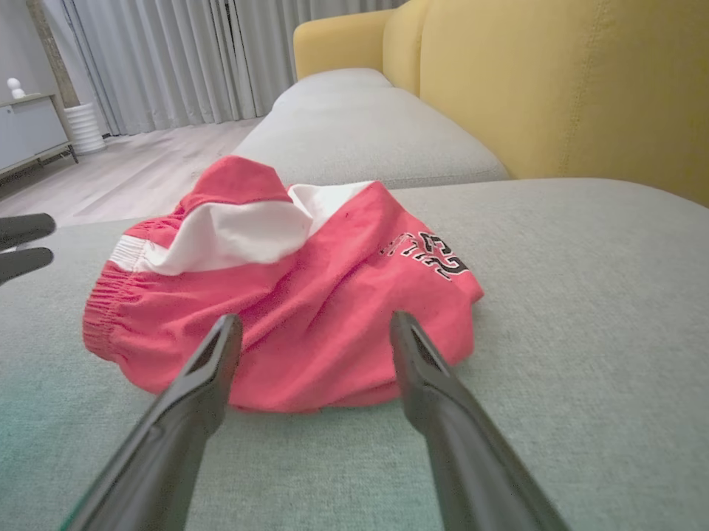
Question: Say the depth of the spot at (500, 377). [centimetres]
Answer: 19.5

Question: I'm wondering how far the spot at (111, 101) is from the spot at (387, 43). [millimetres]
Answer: 2743

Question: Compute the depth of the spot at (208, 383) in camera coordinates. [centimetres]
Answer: 7.8

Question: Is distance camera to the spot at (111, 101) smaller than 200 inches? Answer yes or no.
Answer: yes

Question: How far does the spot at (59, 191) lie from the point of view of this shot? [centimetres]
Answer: 198.7

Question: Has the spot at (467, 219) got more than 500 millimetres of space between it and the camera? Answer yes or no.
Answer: no

